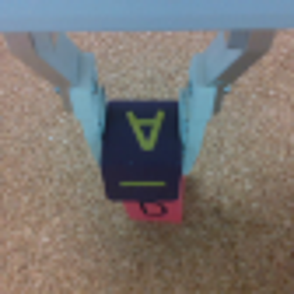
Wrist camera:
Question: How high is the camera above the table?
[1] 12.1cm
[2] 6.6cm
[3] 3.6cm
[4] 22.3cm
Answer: [4]

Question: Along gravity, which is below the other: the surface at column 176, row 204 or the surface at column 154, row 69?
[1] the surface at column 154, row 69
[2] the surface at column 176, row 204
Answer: [1]

